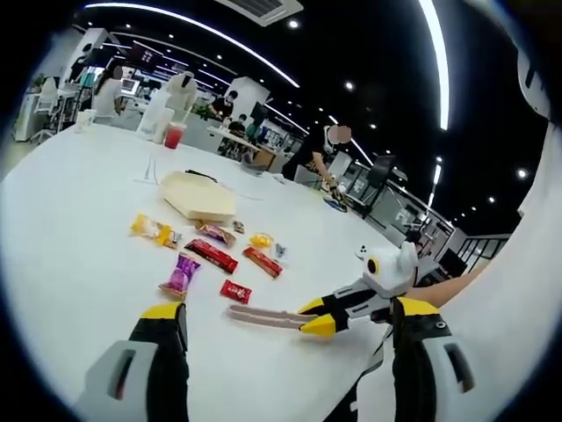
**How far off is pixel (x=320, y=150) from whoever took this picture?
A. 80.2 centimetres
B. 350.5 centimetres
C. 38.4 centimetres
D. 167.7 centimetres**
D. 167.7 centimetres

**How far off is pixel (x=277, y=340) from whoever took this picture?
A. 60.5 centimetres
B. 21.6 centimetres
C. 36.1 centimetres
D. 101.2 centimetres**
B. 21.6 centimetres

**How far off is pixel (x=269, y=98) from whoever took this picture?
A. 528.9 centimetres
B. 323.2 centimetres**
A. 528.9 centimetres

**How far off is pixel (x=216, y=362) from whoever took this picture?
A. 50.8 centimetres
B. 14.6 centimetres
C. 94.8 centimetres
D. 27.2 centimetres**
B. 14.6 centimetres

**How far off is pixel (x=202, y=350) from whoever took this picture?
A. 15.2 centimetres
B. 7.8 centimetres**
A. 15.2 centimetres

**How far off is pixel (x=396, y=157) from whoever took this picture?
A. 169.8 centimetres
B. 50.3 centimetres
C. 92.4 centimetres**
A. 169.8 centimetres

